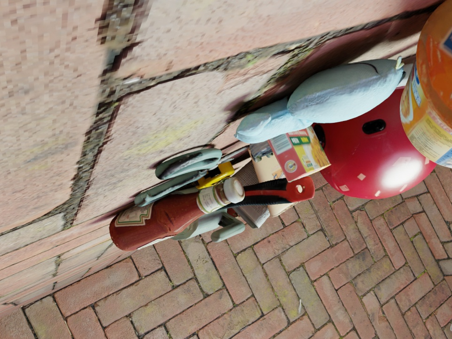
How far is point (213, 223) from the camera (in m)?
0.677
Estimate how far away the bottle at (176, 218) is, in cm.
60.9
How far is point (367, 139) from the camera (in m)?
0.579
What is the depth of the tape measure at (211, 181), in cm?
65.0
